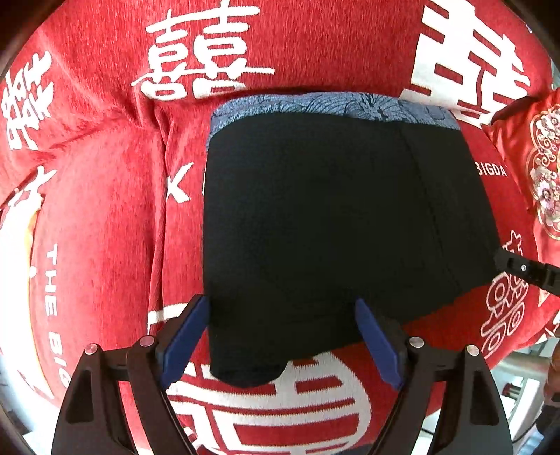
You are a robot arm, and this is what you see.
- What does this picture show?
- A robot gripper with blue-tipped fingers is positioned over a dark garment with a blue-grey band, lying on red fabric with white characters.
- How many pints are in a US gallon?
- 8 pints
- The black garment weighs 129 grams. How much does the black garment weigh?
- 129 grams
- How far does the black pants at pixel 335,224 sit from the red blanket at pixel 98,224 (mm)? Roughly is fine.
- 275 mm
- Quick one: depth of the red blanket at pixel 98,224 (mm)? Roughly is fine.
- 200 mm
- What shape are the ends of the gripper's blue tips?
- The ends of the blue tips are rounded.
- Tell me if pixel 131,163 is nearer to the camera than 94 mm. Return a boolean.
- false
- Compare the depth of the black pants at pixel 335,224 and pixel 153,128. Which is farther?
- pixel 153,128
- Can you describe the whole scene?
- A black garment with a blue-grey band along its top edge lies on a red cloth printed with white letters and Chinese-style characters. Two black gripper fingers with blue tips reach in from the bottom, and part of another dark mechanical device shows at the right edge. A shiny red patterned fabric item is partly visible at the upper right.
